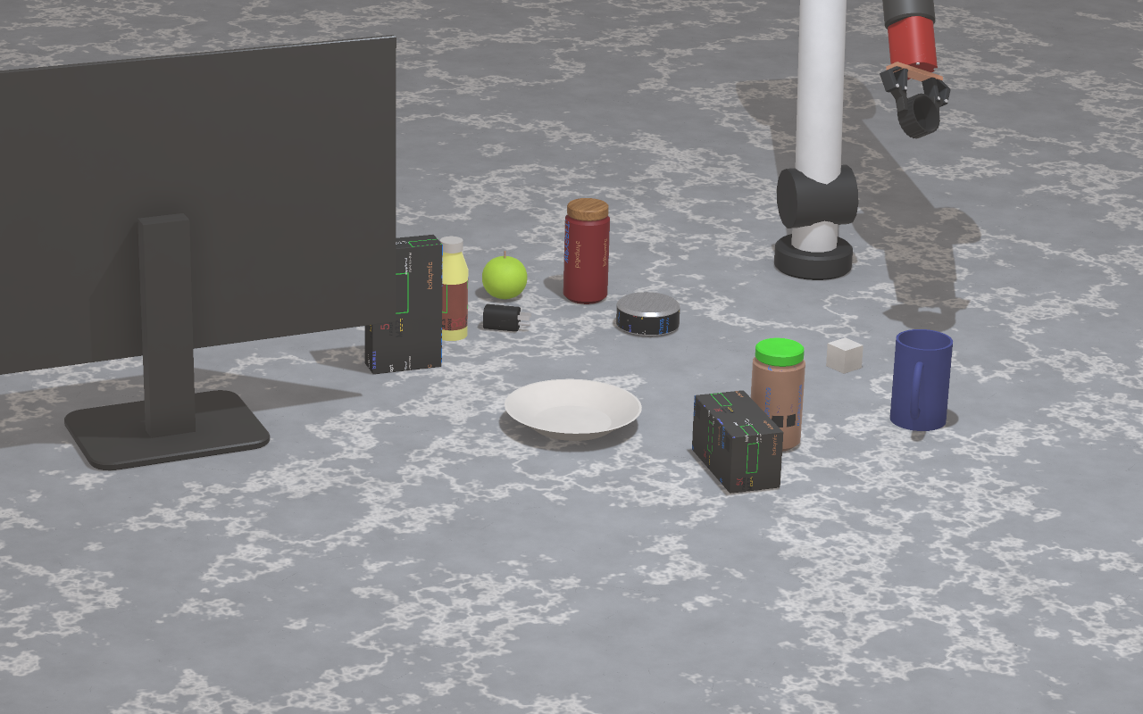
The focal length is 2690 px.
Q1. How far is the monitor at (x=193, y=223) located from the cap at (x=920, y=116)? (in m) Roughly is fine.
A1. 0.9 m

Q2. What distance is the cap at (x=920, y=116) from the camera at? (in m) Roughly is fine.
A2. 3.4 m

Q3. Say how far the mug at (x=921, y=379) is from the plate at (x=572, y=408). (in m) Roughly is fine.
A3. 0.4 m

